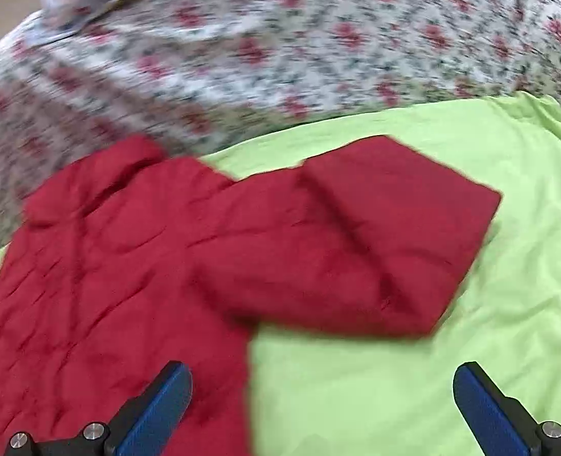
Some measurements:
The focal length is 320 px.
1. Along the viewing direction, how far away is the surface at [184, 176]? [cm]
I'd say 34 centimeters.
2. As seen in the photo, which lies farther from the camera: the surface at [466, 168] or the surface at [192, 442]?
That's the surface at [466, 168].
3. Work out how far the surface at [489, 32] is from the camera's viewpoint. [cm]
It's 33 centimeters away.
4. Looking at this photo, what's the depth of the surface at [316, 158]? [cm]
The surface at [316, 158] sits about 27 centimeters away.
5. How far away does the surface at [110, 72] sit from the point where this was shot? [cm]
The surface at [110, 72] sits about 33 centimeters away.
